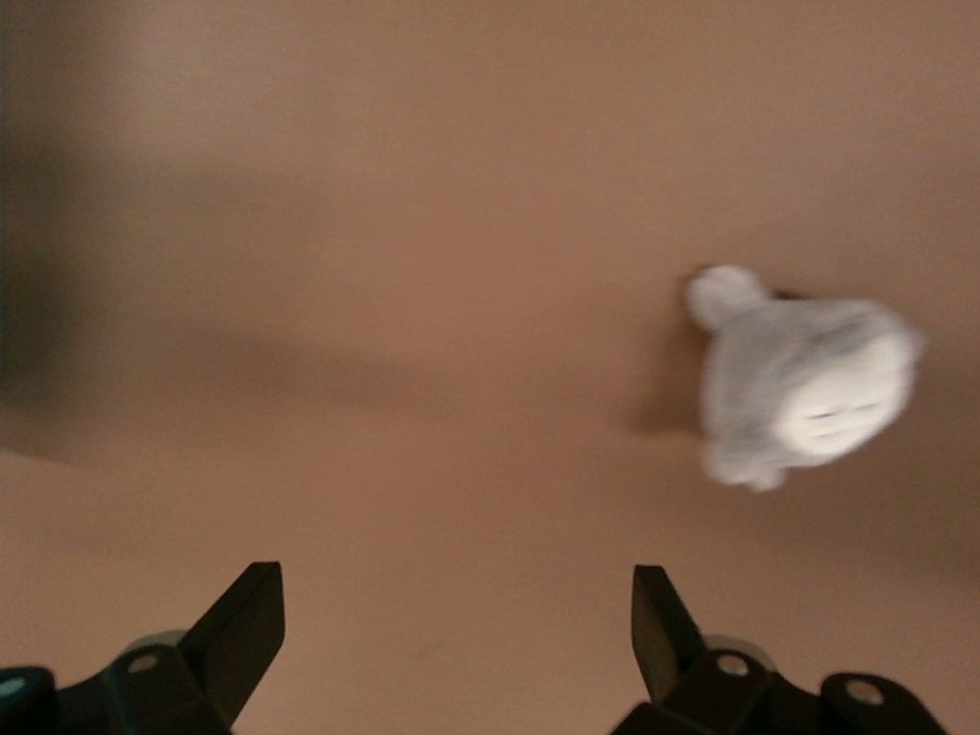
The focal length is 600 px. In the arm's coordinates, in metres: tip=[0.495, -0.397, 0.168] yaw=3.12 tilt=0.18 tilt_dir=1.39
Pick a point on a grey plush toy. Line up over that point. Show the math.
Grey plush toy: pixel (807, 378)
Going straight down, the gripper lands at: (484, 405)
Error right in the image ≈ 0.144 m
Error up in the image ≈ 0.031 m
Image right, in the arm's axes = (cos(yaw), sin(yaw)) = (cos(3.12), sin(3.12)) = (-1.000, 0.022)
Image up, in the arm's axes = (-sin(yaw), cos(yaw)) = (-0.022, -1.000)
Move = error right × image right + error up × image up = 0.144 × (-1.000, 0.022) + 0.031 × (-0.022, -1.000) = (-0.145, -0.028) m
New position = tip + move = (0.495, -0.397) + (-0.145, -0.028) = (0.350, -0.425) m
Length of the move = √((-0.145)² + (-0.028)²) = 0.148 m
Lined up before moving (within 0.02 m)? 0.148 ≥ 0.02, so no
